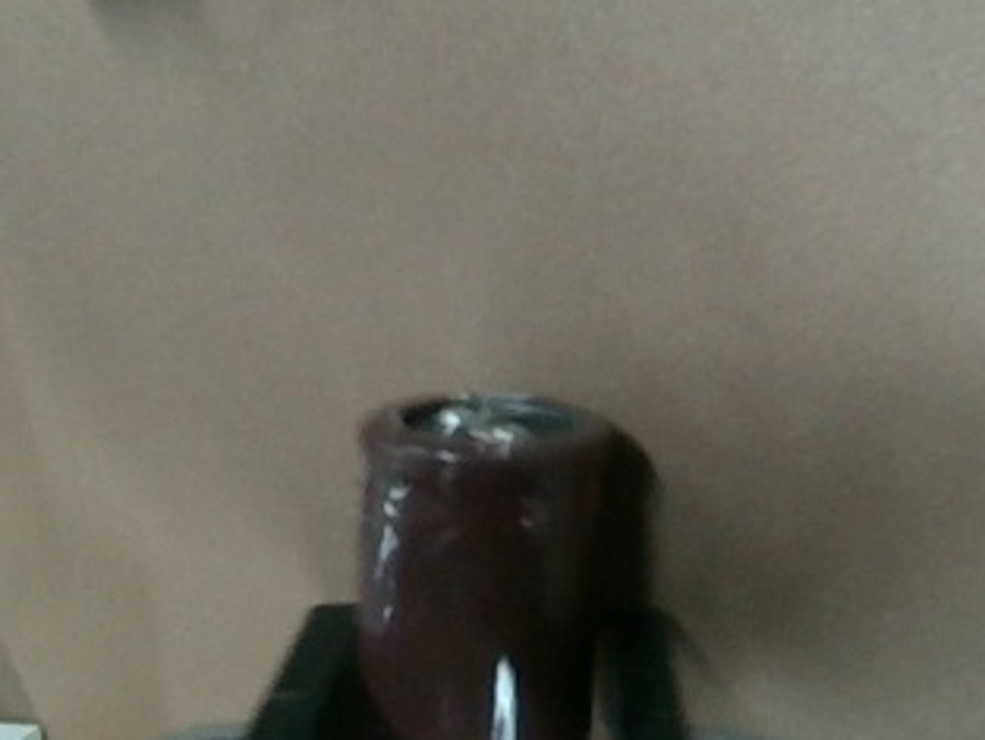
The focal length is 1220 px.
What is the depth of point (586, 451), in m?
0.14
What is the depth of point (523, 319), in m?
0.16
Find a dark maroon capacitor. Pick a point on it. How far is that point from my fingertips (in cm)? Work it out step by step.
Where the fingertips would meet: at (481, 720), depth ~ 16.4 cm
Dark maroon capacitor: at (501, 536), depth ~ 13.4 cm
Ahead = object depth - fingertip depth = 13.4 - 16.4 = -3.0 cm
Right of the fingertips ~ 0.4 cm
Down from the fingertips ~ -3.2 cm
Total distance = sqrt(ahead**2 + right**2 + down**2) = sqrt((-3.0)**2 + 0.4**2 + (-3.2)**2) = 4.4 cm
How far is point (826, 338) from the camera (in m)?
0.15
